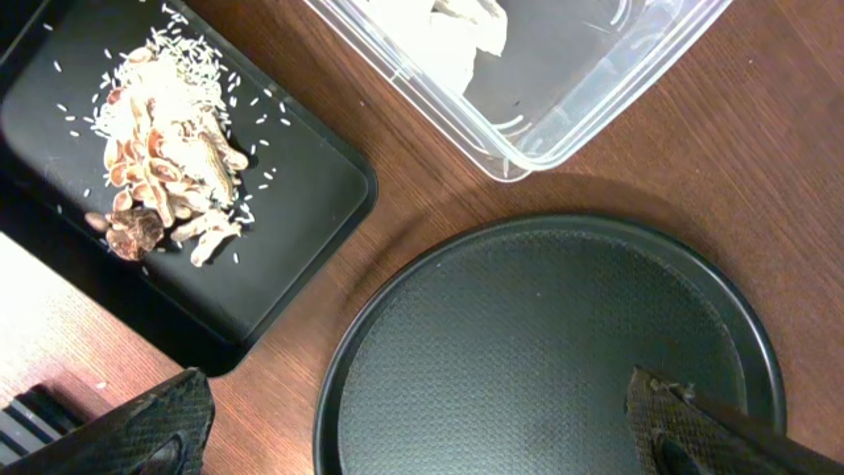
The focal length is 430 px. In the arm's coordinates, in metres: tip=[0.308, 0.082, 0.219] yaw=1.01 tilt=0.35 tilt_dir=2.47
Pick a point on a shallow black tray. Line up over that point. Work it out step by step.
Shallow black tray: pixel (303, 224)
Spot straight below the gripper: (410, 251)
Offset right in the picture ~ -0.078 m
Offset up in the picture ~ 0.018 m
Picture right, in the arm's axes = (cos(yaw), sin(yaw)) = (cos(1.01), sin(1.01)) = (0.532, 0.847)
Picture up, in the arm's axes = (-sin(yaw), cos(yaw)) = (-0.847, 0.532)
Move = offset right * picture right + offset up * picture up = -0.078 * (0.532, 0.847) + 0.018 * (-0.847, 0.532) = (-0.057, -0.056) m
Target = tip + move = (0.308, 0.082) + (-0.057, -0.056) = (0.251, 0.026) m
Distance to move = sqrt((-0.057)**2 + (-0.056)**2) = 0.080 m
Lined up to begin with (within 0.02 m)? 0.080 >= 0.02, so no
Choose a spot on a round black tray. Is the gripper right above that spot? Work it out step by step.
Round black tray: pixel (554, 342)
Spot straight below the gripper: (410, 251)
Offset right in the picture ~ 0.113 m
Offset up in the picture ~ -0.072 m
Picture right, in the arm's axes = (cos(yaw), sin(yaw)) = (cos(1.01), sin(1.01)) = (0.532, 0.847)
Picture up, in the arm's axes = (-sin(yaw), cos(yaw)) = (-0.847, 0.532)
Move = offset right * picture right + offset up * picture up = 0.113 * (0.532, 0.847) + (-0.072) * (-0.847, 0.532) = (0.121, 0.057) m
Target = tip + move = (0.308, 0.082) + (0.121, 0.057) = (0.429, 0.139) m
Distance to move = sqrt(0.121**2 + 0.057**2) = 0.134 m
Lined up (within 0.02 m)? 0.134 >= 0.02, so no
